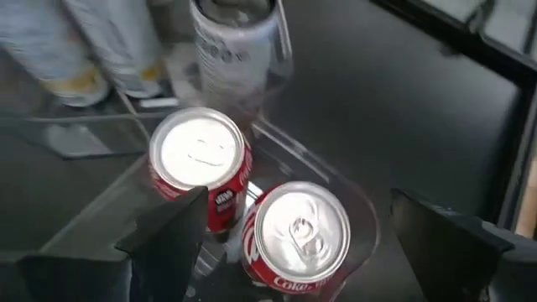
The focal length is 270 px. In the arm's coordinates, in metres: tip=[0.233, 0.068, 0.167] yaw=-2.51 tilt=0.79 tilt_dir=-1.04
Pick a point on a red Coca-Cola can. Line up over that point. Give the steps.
Red Coca-Cola can: at (297, 226)
Going straight down, the gripper lands at: (281, 222)
Offset right in the picture ≈ 0.010 m
Offset up in the picture ≈ -0.002 m
Picture right, in the arm's axes = (cos(yaw), sin(yaw)) = (cos(-2.51), sin(-2.51)) = (-0.807, -0.590)
Picture up, in the arm's axes = (-sin(yaw), cos(yaw)) = (0.590, -0.807)
Move = offset right × picture right + offset up × picture up = 0.010 × (-0.807, -0.590) + (-0.002) × (0.590, -0.807) = (-0.009, -0.004) m
New position = tip + move = (0.233, 0.068) + (-0.009, -0.004) = (0.224, 0.064) m
Distance to move = √((-0.009)² + (-0.004)²) = 0.010 m
Lined up before the move (within 0.02 m)? 0.010 < 0.02, so yes
